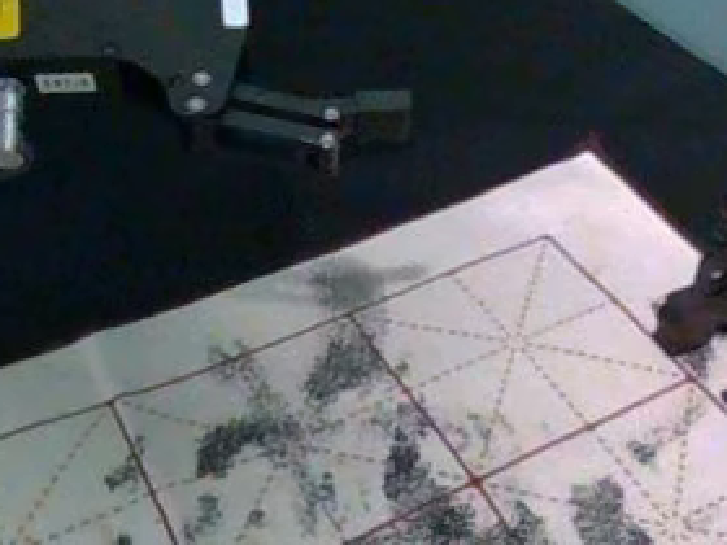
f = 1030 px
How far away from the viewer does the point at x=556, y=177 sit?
47.7 cm
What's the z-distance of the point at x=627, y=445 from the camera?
36.1 cm
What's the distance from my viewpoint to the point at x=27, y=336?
42.3 cm
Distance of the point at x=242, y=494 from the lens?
35.8 cm
